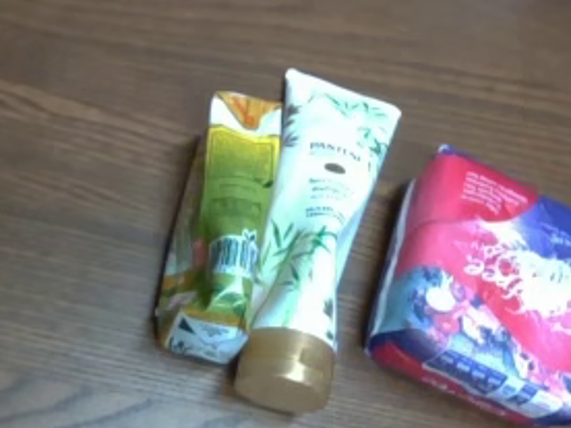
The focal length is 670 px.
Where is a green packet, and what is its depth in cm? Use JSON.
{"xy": [214, 259], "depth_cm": 31.1}
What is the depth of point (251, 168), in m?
0.335
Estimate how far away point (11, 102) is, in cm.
37.3
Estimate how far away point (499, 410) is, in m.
0.371
